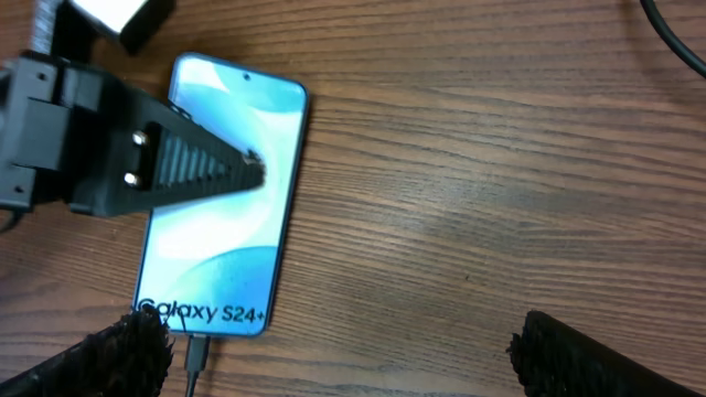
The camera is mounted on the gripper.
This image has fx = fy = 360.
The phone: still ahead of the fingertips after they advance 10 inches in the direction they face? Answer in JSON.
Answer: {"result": false}
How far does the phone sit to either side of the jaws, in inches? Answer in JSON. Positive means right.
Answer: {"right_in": -3.2}
